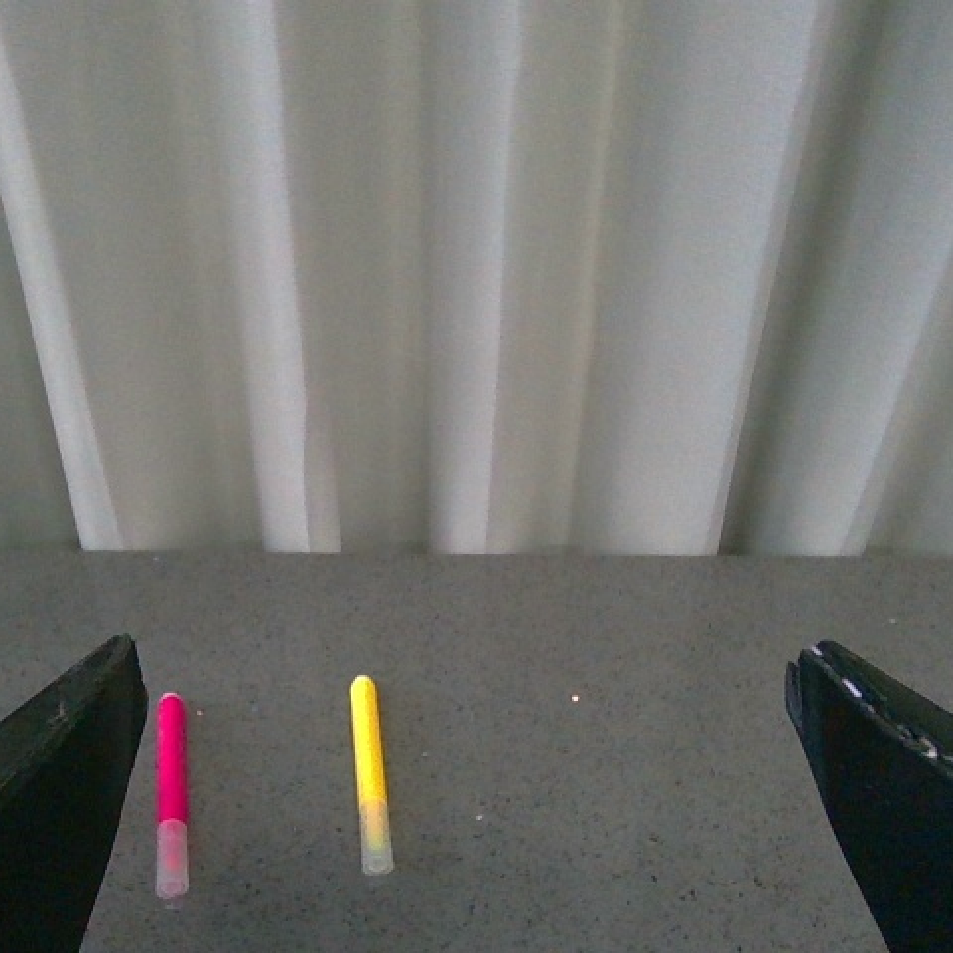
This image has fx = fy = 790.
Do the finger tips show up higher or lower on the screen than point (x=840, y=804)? Higher
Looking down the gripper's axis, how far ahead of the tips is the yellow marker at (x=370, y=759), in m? 0.24 m
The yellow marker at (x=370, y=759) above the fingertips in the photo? No
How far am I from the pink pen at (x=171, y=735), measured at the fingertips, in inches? 16 in
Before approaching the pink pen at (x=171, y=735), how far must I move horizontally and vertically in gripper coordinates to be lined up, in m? Left 0.14 m, down 0.29 m
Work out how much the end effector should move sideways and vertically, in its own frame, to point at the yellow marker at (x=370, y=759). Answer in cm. Left 2 cm, down 29 cm
